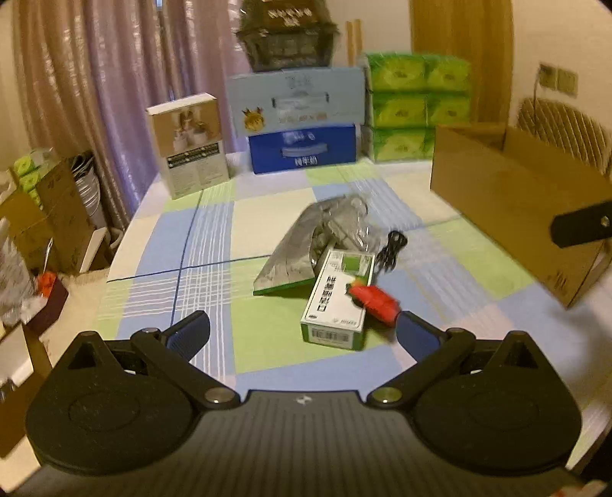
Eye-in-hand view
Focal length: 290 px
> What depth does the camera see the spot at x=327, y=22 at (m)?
0.432 meters.
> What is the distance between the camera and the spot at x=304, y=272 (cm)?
29.5 centimeters.
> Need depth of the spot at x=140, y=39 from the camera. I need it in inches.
38.6 inches.
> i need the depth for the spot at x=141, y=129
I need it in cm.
127.8 centimeters.
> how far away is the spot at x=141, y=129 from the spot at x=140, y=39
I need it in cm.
50.7 centimeters.
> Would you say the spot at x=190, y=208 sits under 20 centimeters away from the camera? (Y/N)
N.
